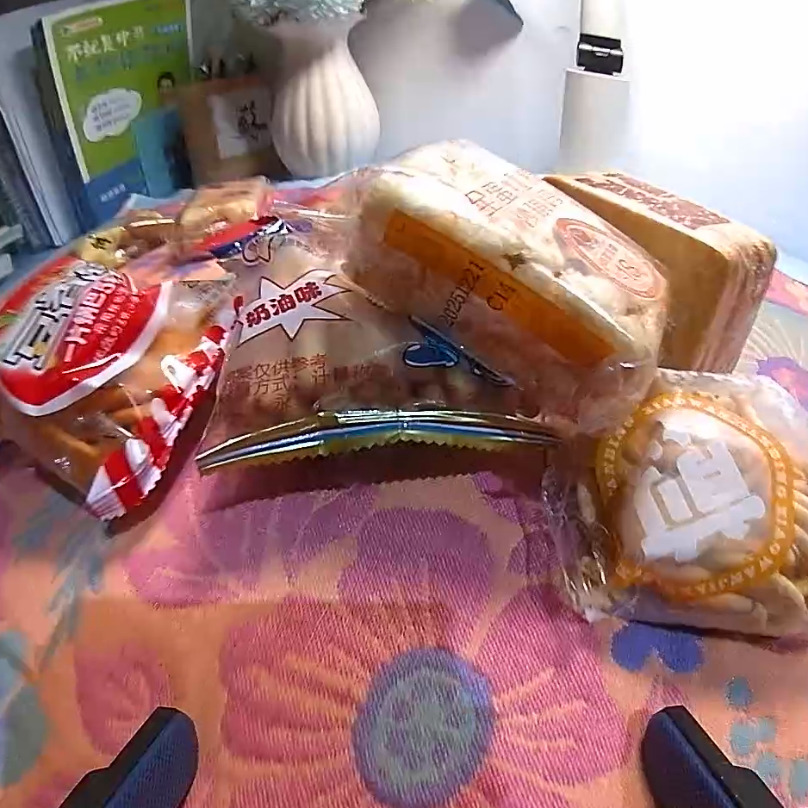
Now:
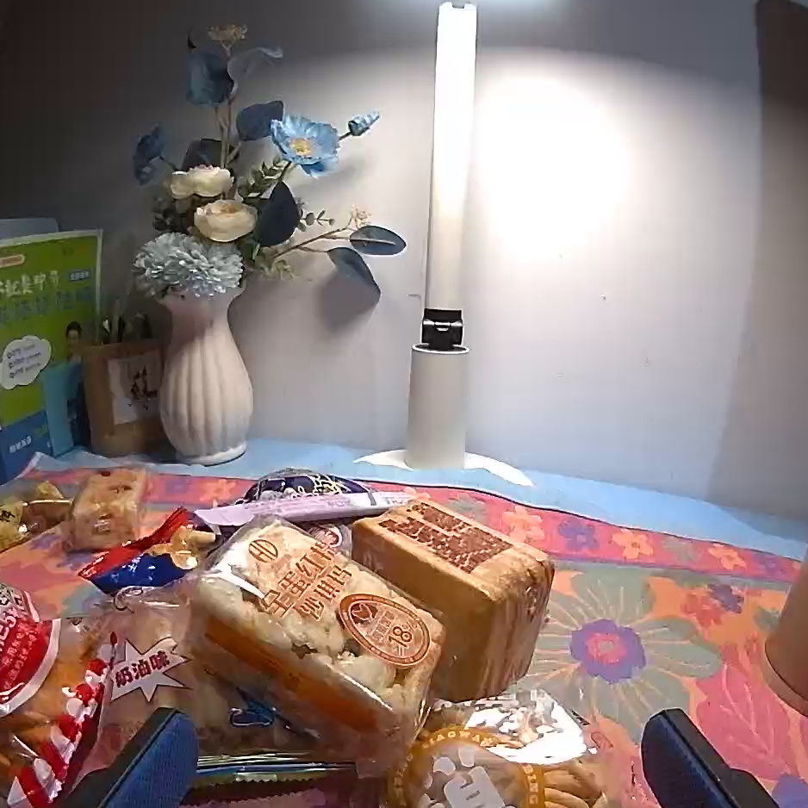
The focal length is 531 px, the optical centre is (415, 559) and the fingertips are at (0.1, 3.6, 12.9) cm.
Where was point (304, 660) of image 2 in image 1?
[518, 269]
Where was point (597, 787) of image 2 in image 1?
out of view
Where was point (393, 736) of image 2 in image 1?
[628, 376]
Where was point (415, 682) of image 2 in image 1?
[651, 320]
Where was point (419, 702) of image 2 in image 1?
[655, 346]
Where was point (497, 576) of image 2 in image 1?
[725, 240]
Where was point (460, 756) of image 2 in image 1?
[695, 426]
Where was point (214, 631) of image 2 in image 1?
[397, 232]
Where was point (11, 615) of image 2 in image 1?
[109, 282]
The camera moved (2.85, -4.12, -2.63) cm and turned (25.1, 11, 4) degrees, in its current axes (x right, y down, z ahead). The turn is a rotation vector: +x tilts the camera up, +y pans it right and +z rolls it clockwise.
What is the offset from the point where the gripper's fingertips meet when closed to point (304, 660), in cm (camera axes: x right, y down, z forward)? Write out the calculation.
In image 1: (518, 269)
Lens distortion: too large to triangulate
Depth: about 14.0 cm
Right of the camera = (x - centre x) * depth / focal length = (304 - 415) * 14.0 / 531 = -2.9 cm
Down from the camera = (y - centre y) * depth / focal length = (660 - 559) * 14.0 / 531 = 2.7 cm
Offset = (right, down, depth) - fingertips = (-2.9, 2.7, 14.0) - (0.1, 3.6, 12.9) = (-3.0, -0.9, 1.1) cm
Would the fingertips close on that exact spot? maybe
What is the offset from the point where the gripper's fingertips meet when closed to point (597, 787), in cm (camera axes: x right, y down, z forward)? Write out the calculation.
In image 1: out of view, so can't triangulate
Depth: about 13.9 cm
Right of the camera: about 5.3 cm
Down from the camera: about 6.7 cm
Offset = (right, down, depth) - fingertips = (5.3, 6.7, 13.9) - (0.1, 3.6, 12.9) = (5.2, 3.1, 1.0) cm
Would the fingertips close on that exact spot? no
